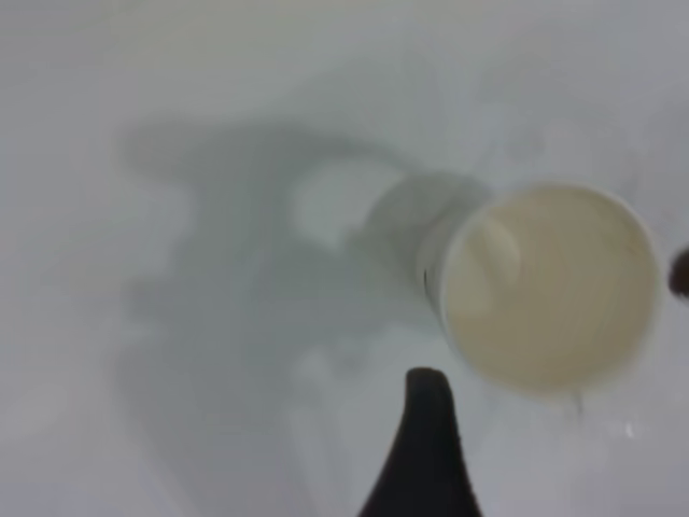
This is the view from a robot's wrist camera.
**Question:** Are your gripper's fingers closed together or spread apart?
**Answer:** They are spread apart.

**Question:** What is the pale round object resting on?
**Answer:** A whitish surface

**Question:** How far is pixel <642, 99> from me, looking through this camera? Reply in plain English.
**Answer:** Pixel <642, 99> is at a depth of 0.382 meters.

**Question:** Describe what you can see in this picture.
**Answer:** A blurry view shows a pale, cup-like round object on a whitish surface, with soft grey shadows to its left and dark gripper fingertips at the edges.

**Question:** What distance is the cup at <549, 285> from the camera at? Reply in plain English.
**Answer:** The depth at the cup at <549, 285> is 0.362 meters.

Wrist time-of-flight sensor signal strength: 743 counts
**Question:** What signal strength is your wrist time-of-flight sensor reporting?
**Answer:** It is reporting 743 counts.

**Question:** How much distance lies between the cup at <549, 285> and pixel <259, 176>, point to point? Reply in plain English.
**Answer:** The distance separating the cup at <549, 285> and pixel <259, 176> is roughly 0.170 meters.

